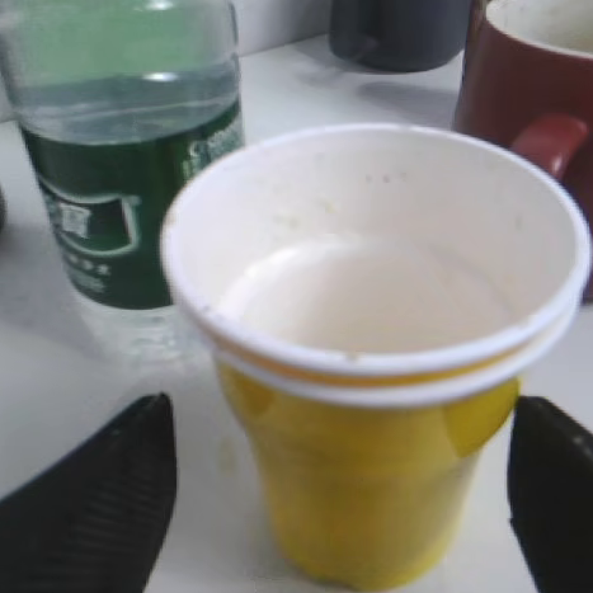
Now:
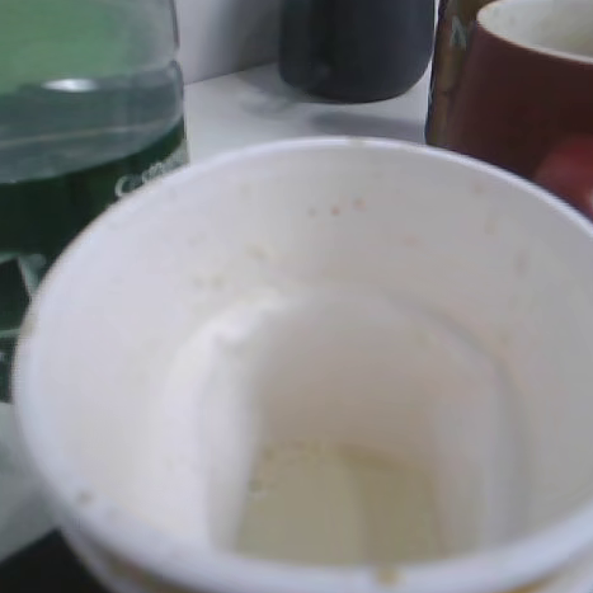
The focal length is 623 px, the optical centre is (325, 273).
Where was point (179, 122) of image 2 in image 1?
[236, 99]
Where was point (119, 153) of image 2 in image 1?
[192, 123]
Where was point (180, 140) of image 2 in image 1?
[237, 113]
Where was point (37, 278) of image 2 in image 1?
[133, 213]
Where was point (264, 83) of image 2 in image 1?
[317, 54]
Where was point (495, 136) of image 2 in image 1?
[494, 111]
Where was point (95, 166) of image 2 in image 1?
[175, 133]
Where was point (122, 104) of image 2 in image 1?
[194, 88]
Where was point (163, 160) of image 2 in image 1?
[223, 129]
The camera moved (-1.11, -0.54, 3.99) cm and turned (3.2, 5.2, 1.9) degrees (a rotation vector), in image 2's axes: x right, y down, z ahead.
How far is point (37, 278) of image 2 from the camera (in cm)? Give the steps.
In image 1: (133, 213)
Lens distortion: small
Corrected for the turn = (133, 213) rotated by (-3.2, -5.2, -1.9) degrees = (69, 254)
Parallax in x = 69 - 37 = 32 px
Pixels from centre = 69 - 325 = -256 px
Depth = (focal length × move right - pixels from centre × move ahead) / parallax = (623 × (-1.11) - (-256) × 3.99) / 32 = (-691.53 - (-1021.44)) / 32 = 329.91 / 32 = 10.3 cm
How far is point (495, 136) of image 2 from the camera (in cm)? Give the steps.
In image 1: (494, 111)
Lens distortion: small
Corrected for the turn = (494, 111) rotated by (-3.2, -5.2, -1.9) degrees = (428, 146)
Parallax in x = 428 - 495 = -67 px
Pixels from centre = 428 - 325 = 103 px
Depth = (focal length × move right - pixels from centre × move ahead) / parallax = (623 × (-1.11) - 103 × 3.99) / (-67) = (-691.53 - 410.97) / (-67) = -1102.5 / (-67) = 16.5 cm
